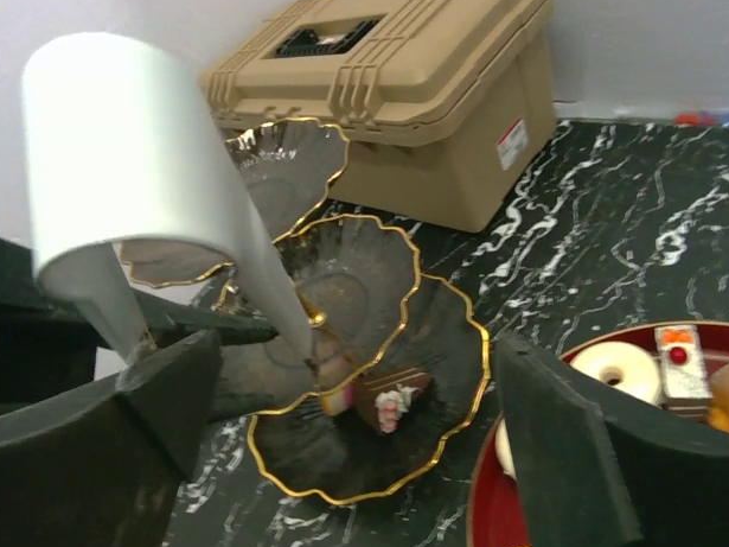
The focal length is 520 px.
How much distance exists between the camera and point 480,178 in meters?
0.552

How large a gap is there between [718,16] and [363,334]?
0.477 meters

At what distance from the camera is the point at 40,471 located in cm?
7.2

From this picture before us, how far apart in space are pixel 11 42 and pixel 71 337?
1.927 feet

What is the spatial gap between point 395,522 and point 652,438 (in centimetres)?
39.5

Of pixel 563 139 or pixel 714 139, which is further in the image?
pixel 563 139

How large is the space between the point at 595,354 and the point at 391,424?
0.183 meters

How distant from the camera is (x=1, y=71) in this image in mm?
603

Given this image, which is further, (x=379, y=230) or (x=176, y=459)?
(x=379, y=230)

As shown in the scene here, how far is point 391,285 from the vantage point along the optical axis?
40.8cm

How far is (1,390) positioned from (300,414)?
37.1 centimetres

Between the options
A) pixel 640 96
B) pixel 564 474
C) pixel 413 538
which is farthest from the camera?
pixel 640 96

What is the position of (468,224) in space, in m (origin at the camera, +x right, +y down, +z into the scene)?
(0.119, -0.055, 0.581)

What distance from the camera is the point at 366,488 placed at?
41.4 centimetres

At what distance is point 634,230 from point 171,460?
0.504 meters

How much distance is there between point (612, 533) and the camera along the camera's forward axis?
76 mm

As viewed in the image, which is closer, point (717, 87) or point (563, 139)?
point (717, 87)

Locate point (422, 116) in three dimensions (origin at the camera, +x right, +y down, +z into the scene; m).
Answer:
(0.052, -0.139, 0.456)

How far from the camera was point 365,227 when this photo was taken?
18.07 inches

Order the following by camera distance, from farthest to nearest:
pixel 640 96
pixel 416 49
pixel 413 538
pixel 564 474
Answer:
pixel 640 96, pixel 416 49, pixel 413 538, pixel 564 474

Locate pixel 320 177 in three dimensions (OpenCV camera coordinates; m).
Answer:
(-0.027, -0.060, 0.326)

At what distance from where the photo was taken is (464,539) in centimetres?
38.6

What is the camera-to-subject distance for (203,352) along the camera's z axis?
13.9 centimetres
